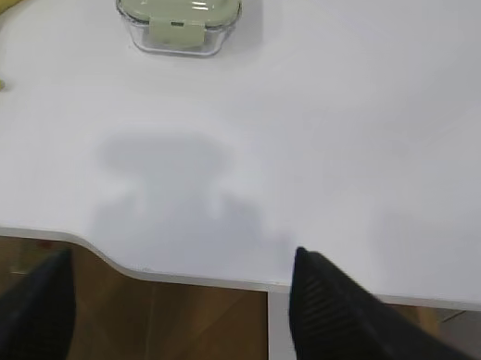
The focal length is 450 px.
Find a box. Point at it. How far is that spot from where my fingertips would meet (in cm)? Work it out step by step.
Where the fingertips would meet: at (182, 282), depth ≈ 12.1 cm
Box: at (179, 15), depth ≈ 36.8 cm
Ahead = object depth - fingertip depth = 36.8 - 12.1 = 24.7 cm
Right of the fingertips ≈ -0.5 cm
Down from the fingertips ≈ -16.4 cm
Total distance = sqrt(ahead^2 + right^2 + down^2) = sqrt(24.7^2 + (-0.5)^2 + (-16.4)^2) = 29.7 cm
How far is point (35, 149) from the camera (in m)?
0.36
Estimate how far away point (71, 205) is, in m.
0.34
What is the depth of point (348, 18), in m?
0.46
